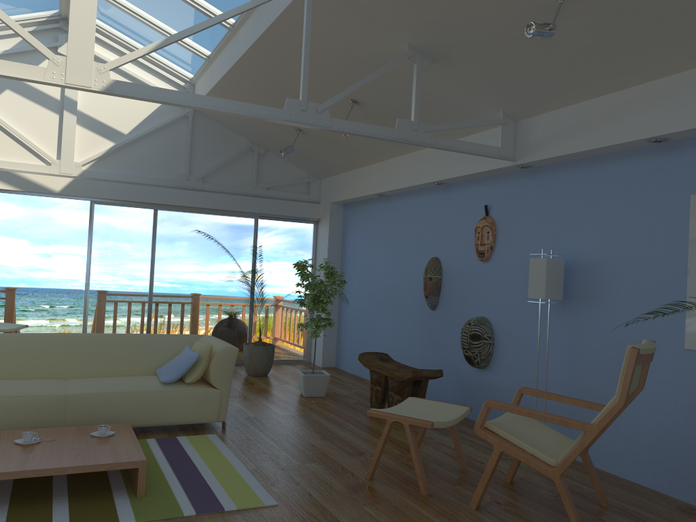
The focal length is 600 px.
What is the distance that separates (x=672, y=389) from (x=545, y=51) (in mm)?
2264

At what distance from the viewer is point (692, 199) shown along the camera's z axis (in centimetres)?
367

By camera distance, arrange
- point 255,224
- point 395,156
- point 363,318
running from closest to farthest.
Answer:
1. point 395,156
2. point 363,318
3. point 255,224

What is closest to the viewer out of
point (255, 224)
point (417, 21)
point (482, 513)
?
point (482, 513)

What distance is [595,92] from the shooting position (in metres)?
4.08

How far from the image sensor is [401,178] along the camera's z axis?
21.1ft

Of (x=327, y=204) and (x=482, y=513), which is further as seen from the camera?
(x=327, y=204)

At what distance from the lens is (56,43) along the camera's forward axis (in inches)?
273

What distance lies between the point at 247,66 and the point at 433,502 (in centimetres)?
431

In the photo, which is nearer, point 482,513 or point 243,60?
point 482,513

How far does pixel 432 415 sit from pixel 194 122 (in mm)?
5356

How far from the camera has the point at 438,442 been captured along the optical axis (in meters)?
4.65

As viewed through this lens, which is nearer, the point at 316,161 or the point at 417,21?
the point at 417,21

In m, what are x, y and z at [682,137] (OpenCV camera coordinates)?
(2.05, -0.76, 3.70)

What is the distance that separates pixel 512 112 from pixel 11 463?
4.07 metres

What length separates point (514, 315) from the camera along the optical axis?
5027 mm

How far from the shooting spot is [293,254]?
8.29 m

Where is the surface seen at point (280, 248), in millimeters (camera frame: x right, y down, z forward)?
(-921, -171, 8205)

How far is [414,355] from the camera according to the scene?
636cm

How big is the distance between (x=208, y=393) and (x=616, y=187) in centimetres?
332

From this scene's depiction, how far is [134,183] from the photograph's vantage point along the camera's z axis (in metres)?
7.36

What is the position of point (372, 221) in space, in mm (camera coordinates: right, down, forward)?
(296, -479, 7389)

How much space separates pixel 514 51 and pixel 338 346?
492 centimetres
